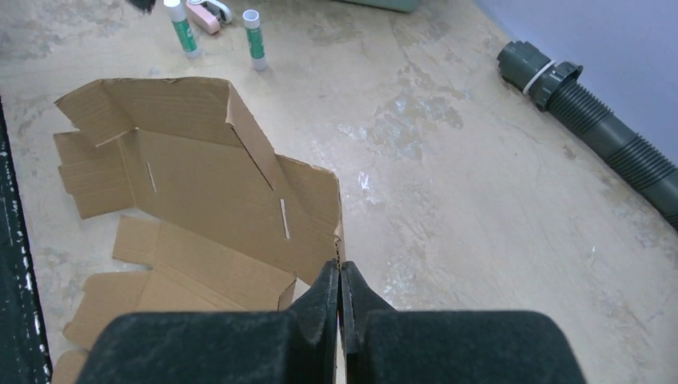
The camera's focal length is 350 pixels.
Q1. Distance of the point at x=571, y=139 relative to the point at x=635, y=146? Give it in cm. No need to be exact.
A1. My estimate is 7 cm.

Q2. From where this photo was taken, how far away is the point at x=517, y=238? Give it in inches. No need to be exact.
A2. Close to 16 in.

